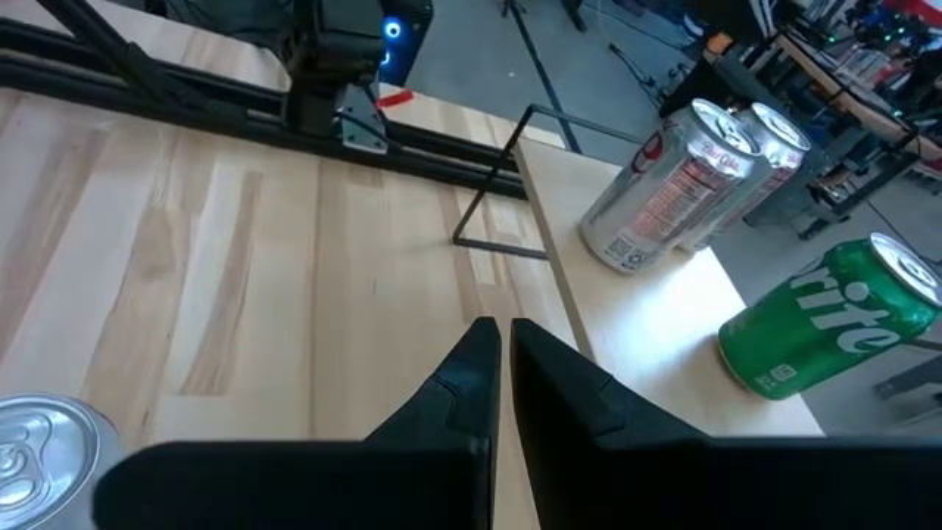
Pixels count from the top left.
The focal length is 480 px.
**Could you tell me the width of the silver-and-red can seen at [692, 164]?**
6.4 cm.

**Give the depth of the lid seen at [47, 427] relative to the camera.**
18.3 cm.

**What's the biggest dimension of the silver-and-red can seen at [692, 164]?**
13.1 cm.

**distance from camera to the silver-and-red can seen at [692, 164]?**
30.3 cm.

